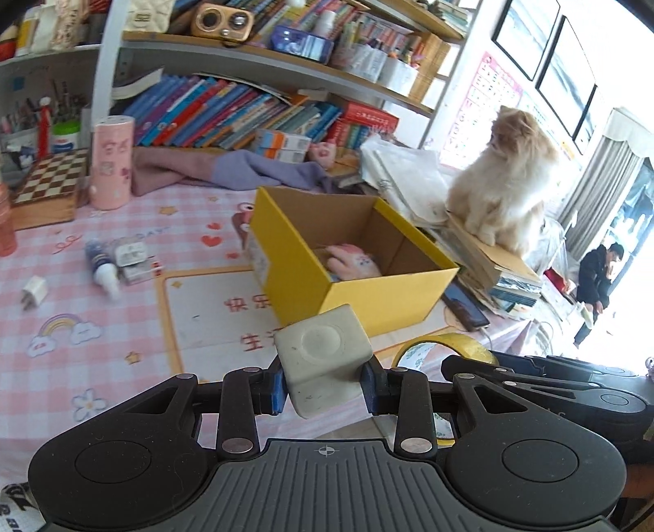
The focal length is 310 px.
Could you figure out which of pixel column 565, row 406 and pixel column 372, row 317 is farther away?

Pixel column 372, row 317

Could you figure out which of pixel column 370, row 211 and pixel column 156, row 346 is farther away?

Pixel column 370, row 211

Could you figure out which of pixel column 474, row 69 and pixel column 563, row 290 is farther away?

Pixel column 563, row 290

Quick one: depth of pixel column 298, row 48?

22.7 inches

